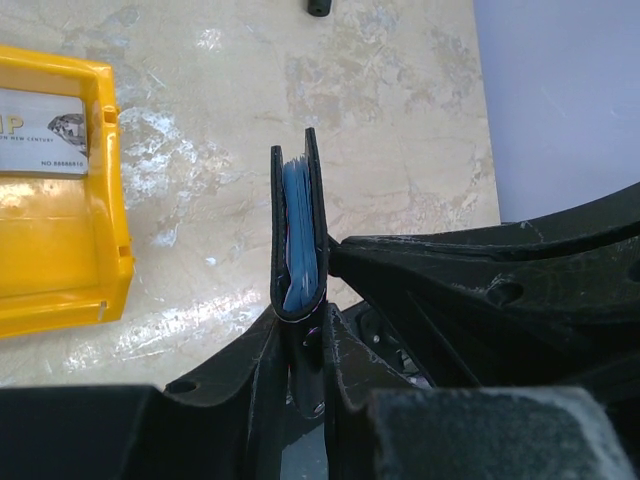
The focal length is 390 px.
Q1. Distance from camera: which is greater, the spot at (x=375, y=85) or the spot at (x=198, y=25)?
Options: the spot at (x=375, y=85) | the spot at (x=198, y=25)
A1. the spot at (x=375, y=85)

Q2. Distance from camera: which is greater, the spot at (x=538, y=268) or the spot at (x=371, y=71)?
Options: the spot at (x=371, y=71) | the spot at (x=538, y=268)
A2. the spot at (x=371, y=71)

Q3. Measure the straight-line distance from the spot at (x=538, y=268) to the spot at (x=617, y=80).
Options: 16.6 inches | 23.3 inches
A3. 23.3 inches

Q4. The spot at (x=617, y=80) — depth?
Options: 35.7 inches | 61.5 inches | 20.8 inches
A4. 20.8 inches

